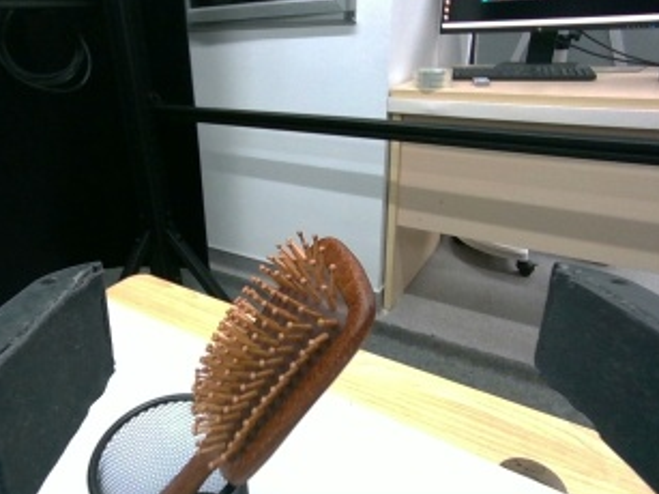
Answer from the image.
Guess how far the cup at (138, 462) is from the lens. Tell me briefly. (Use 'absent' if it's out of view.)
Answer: Estimated at 26.2 centimeters.
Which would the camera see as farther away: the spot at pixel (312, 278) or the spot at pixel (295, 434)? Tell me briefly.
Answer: Farther: the spot at pixel (295, 434)
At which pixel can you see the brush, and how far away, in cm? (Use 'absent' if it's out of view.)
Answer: (288, 349), 20.5 centimeters
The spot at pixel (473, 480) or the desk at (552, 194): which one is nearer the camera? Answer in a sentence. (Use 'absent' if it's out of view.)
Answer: The spot at pixel (473, 480) is closer to the camera.
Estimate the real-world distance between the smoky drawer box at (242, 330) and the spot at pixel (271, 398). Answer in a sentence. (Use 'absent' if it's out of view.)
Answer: absent
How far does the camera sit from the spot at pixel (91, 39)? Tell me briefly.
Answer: About 133.1 centimeters from the camera.
